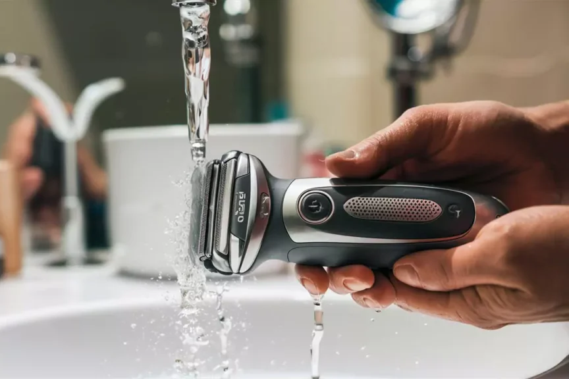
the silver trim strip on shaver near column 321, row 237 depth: 48.2 centimeters
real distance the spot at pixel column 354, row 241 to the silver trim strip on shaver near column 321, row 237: 1.7 centimeters
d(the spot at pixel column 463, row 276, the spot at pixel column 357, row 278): 5.5 centimeters
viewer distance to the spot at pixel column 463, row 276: 46.4 centimeters
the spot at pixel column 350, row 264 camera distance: 49.2 centimeters
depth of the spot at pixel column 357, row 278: 49.2 centimeters
